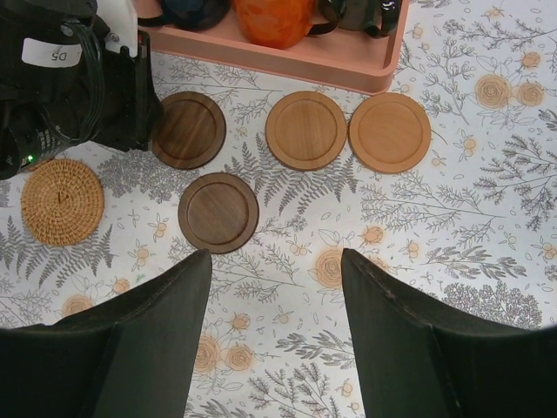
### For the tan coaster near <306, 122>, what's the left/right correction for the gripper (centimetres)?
3.1 to the right

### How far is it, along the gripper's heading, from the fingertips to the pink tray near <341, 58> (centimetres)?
28.9

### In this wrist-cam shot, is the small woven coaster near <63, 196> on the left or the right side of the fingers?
left

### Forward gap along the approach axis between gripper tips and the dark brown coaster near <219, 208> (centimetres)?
16.4

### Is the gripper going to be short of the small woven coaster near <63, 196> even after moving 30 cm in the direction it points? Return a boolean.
false

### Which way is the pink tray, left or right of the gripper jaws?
right

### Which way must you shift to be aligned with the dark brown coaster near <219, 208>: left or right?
left

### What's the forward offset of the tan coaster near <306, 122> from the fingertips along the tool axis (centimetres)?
24.0

